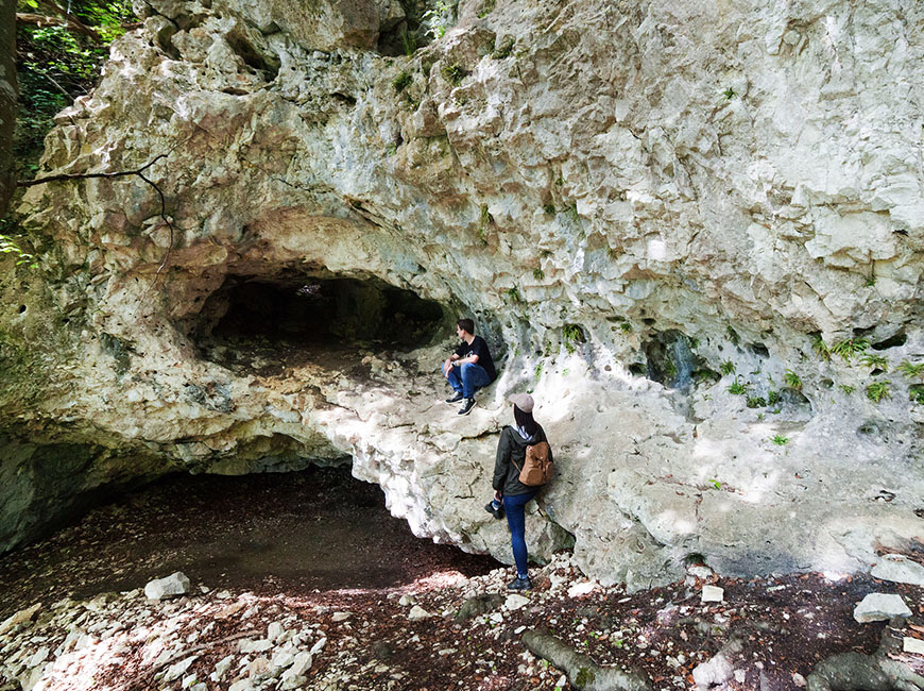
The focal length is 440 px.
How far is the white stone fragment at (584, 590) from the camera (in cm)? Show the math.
Edges: (567, 592), (596, 586)
Actual size ≈ 23.3 cm
Size in the image = √((596 - 567)² + (592 - 586)²) = 30 px
Distance from the camera = focal length · actual size / size in the image = 440 · 23.3 / 30 = 341.7 cm
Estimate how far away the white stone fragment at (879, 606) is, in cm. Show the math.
Edges: (853, 616), (910, 609)
Actual size ≈ 30.3 cm
Size in the image = √((910 - 853)² + (616 - 609)²) = 57 px
Distance from the camera = focal length · actual size / size in the image = 440 · 30.3 / 57 = 233.9 cm
